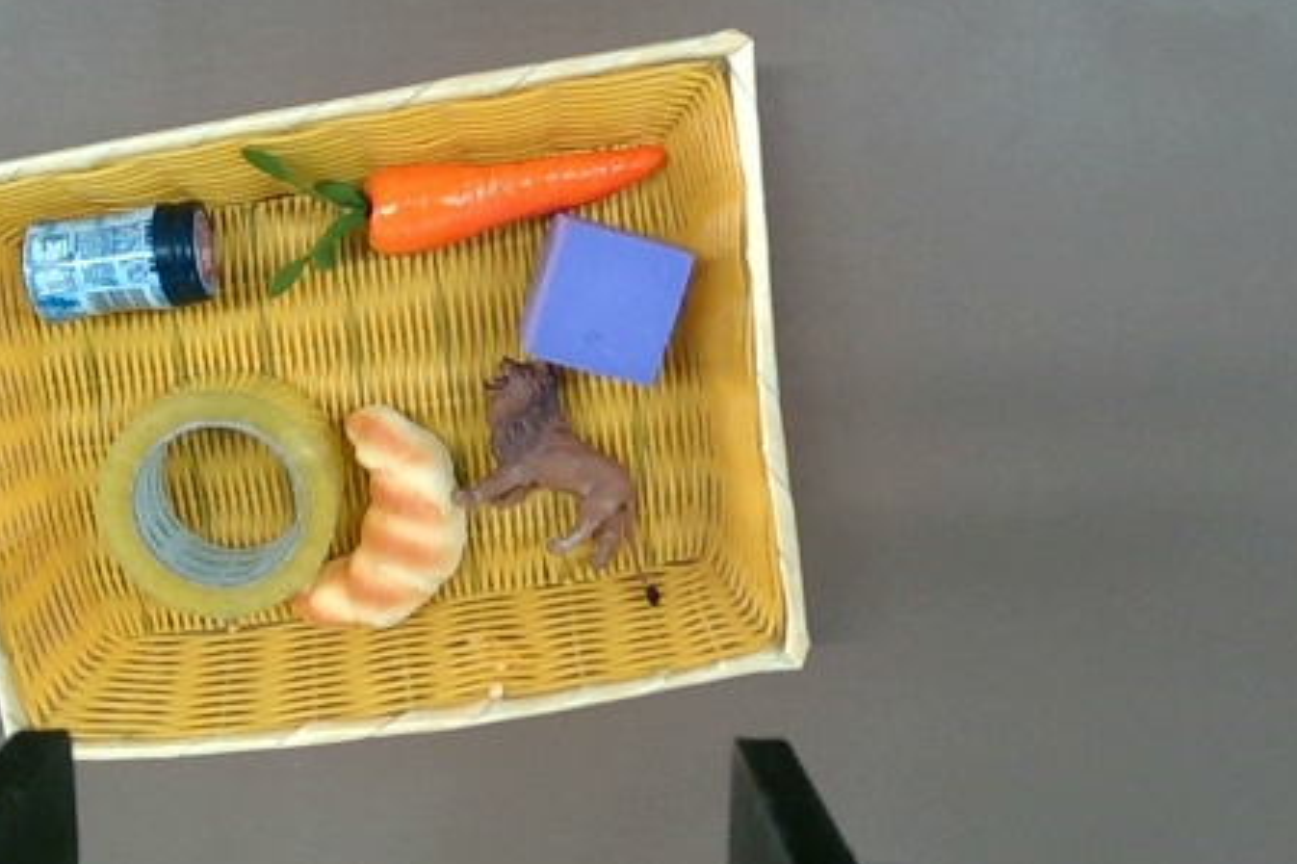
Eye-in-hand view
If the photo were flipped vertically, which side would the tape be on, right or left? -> left
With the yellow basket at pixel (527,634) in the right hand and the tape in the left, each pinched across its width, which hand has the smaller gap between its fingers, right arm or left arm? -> left arm
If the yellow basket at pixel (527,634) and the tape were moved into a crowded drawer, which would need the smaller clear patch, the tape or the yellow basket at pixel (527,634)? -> the tape
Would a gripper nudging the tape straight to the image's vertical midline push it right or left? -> right
